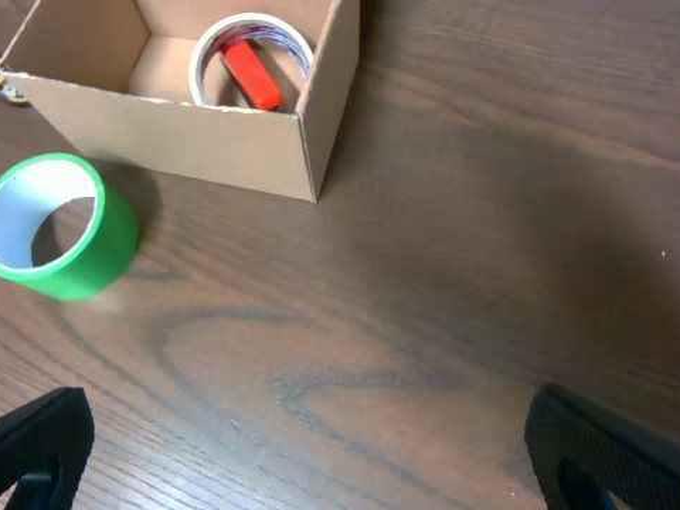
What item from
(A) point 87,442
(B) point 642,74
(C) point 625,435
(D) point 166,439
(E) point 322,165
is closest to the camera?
(C) point 625,435

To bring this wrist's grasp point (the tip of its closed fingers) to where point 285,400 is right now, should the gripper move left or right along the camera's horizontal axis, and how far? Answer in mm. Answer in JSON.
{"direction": "left", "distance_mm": 26}

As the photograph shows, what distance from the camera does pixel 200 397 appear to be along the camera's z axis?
0.281m

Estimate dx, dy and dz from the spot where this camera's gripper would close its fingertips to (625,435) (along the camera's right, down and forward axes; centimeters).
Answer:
(5.1, -0.7, -2.2)

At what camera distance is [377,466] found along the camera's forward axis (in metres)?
0.266

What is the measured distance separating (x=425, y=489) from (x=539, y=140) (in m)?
0.245

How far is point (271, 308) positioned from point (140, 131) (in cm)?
14.0

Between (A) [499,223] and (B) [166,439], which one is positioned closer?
(B) [166,439]

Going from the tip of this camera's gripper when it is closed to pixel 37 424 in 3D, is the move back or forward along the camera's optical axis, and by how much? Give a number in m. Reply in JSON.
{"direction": "back", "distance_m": 0.018}

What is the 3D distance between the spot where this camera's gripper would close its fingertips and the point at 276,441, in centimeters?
19.5

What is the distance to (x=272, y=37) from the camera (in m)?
0.340

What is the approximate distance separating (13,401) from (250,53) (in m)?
0.287

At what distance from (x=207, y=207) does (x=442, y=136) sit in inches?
7.06

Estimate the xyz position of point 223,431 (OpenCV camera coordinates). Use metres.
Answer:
(-0.071, 0.107, 0.274)

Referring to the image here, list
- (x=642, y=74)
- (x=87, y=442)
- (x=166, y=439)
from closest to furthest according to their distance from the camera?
(x=87, y=442) → (x=166, y=439) → (x=642, y=74)

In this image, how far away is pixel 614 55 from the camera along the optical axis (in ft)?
1.190

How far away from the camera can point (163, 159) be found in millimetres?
317

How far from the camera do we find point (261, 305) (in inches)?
11.86

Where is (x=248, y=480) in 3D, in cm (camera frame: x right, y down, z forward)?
(-5.4, 13.2, 26.4)

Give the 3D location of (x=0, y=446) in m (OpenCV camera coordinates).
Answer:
(-0.053, 0.030, 0.068)

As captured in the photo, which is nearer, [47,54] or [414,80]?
[47,54]

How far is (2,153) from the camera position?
352 millimetres

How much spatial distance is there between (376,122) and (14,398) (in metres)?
0.315

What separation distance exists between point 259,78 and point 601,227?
25.1 cm

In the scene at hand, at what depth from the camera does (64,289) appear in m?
0.287

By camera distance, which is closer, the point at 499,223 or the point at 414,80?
the point at 499,223

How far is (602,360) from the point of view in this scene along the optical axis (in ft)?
0.928
